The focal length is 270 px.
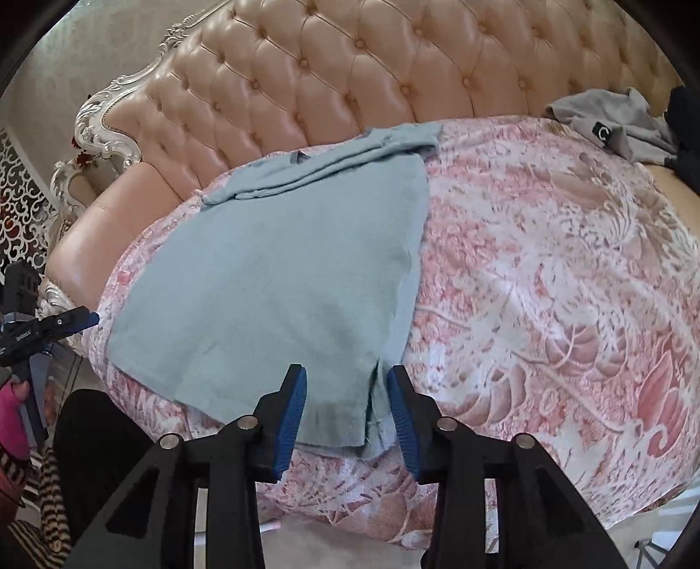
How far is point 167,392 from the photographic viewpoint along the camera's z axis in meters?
0.18

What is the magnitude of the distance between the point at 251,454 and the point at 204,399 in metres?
0.12

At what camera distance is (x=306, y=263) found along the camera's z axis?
194 millimetres

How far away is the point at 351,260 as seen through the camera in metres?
0.18

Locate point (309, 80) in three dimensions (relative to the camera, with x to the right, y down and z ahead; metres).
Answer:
(-0.083, -0.495, 0.451)

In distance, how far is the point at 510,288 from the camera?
129mm

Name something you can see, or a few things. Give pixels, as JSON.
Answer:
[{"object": "grey garment", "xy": [612, 118]}]

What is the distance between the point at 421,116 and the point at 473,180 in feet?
1.32

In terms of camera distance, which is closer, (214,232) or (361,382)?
(361,382)

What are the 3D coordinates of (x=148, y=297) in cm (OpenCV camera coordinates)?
(-24.5, -0.5, 26.6)

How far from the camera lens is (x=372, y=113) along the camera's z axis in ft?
1.60

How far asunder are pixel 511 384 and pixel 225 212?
37.3 cm

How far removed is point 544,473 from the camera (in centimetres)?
4.8

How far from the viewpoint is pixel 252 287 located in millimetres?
208

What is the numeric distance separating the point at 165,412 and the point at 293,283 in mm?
163

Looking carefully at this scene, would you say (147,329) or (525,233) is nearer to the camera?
(525,233)

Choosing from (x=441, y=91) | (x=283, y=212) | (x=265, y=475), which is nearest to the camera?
(x=265, y=475)

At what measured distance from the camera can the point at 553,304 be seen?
0.377ft
